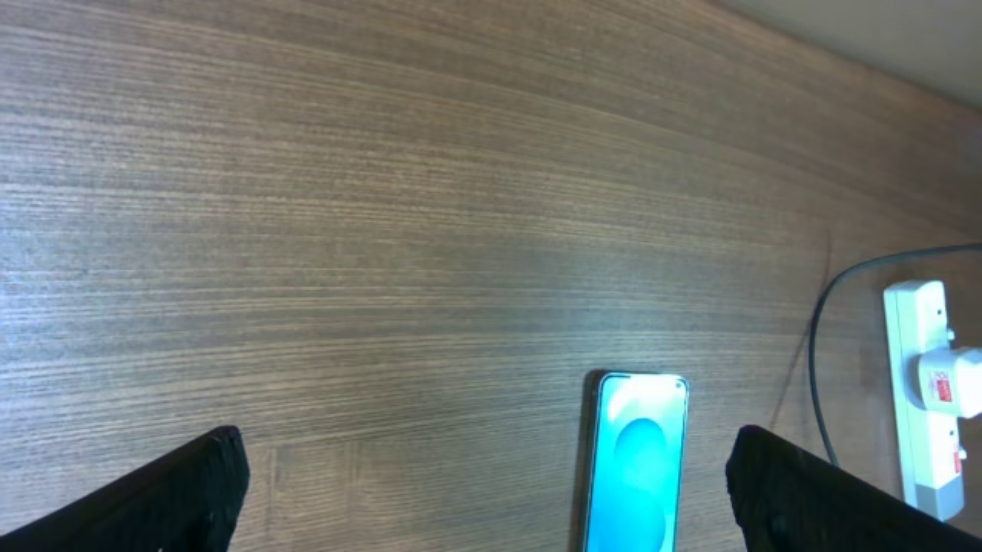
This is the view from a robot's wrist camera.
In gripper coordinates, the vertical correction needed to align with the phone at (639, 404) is 13 cm down.
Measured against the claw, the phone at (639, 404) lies right.
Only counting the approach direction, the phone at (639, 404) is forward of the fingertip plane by 17 cm.
